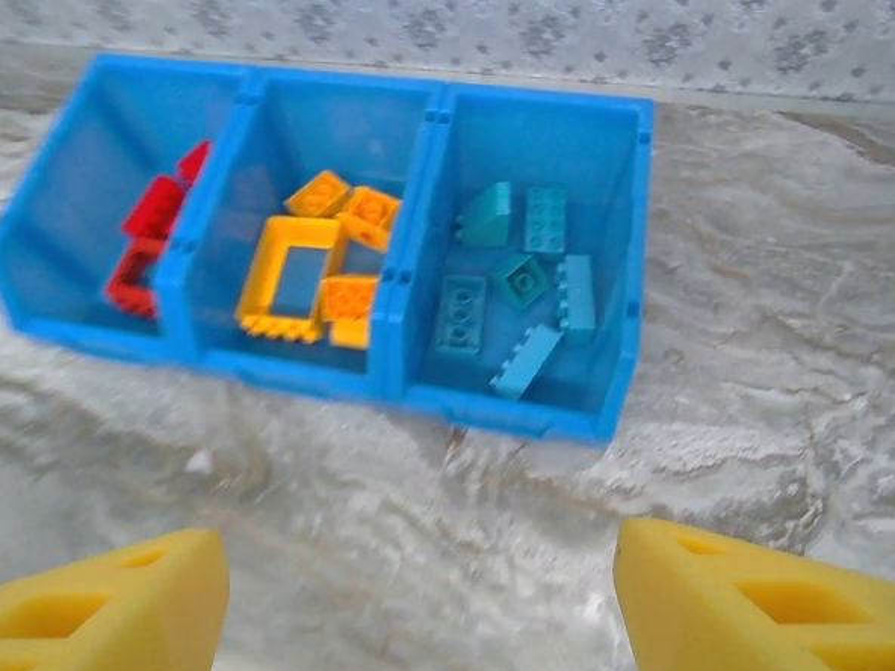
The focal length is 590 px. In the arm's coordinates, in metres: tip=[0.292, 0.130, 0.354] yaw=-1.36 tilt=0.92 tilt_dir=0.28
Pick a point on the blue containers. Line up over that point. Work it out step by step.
Blue containers: at (306, 372)
Going straight down, the gripper lands at: (466, 607)
Offset right in the picture: about -0.104 m
Offset up in the picture: about 0.151 m
Picture right, in the arm's axes = (cos(yaw), sin(yaw)) = (cos(-1.36), sin(-1.36)) = (0.209, -0.978)
Picture up, in the arm's axes = (-sin(yaw), cos(yaw)) = (0.978, 0.209)
Move = offset right * picture right + offset up * picture up = -0.104 * (0.209, -0.978) + 0.151 * (0.978, 0.209) = (0.126, 0.133) m
Goal = tip + move = (0.292, 0.130) + (0.126, 0.133) = (0.418, 0.263) m
Length of the move = sqrt(0.126^2 + 0.133^2) = 0.183 m
Lined up before the move (within 0.02 m)? 0.183 >= 0.02, so no
